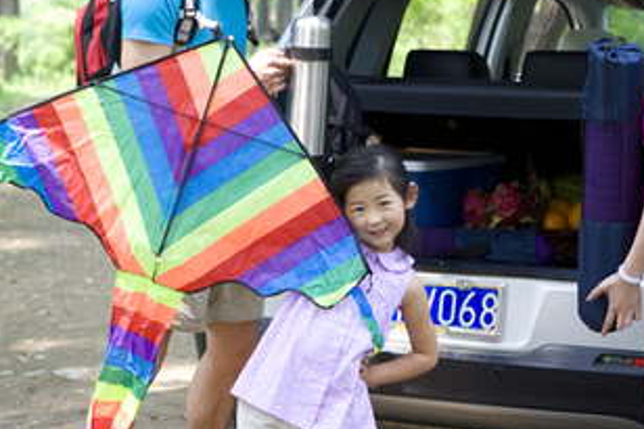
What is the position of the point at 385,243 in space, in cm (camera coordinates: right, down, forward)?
(16, 8, 332)

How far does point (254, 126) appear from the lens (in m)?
3.23

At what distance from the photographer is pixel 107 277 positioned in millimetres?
9774

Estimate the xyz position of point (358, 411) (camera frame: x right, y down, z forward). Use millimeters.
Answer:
(91, 494, 3220)

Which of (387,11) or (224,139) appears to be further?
(387,11)

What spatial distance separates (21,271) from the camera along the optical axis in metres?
9.83

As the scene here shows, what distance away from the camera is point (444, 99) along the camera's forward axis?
4.23m

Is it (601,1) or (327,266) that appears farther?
(601,1)

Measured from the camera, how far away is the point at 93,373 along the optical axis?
22.1 feet

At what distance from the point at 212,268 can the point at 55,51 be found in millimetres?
29585

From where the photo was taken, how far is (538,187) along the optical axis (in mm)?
4610

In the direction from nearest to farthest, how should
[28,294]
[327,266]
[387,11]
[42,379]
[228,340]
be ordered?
[327,266], [228,340], [387,11], [42,379], [28,294]

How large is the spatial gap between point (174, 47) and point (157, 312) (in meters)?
0.75

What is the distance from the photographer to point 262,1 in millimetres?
53858

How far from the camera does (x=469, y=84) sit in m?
4.41

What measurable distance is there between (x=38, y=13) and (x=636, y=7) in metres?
32.1

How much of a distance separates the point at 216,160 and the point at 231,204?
0.12 m

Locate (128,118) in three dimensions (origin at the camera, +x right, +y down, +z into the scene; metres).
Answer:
(-0.50, -0.25, 3.29)

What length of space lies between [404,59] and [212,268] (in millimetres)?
2243

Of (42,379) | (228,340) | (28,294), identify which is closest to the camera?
(228,340)

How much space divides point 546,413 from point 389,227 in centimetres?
80

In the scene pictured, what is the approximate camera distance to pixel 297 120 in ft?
11.3

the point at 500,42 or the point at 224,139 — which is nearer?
the point at 224,139
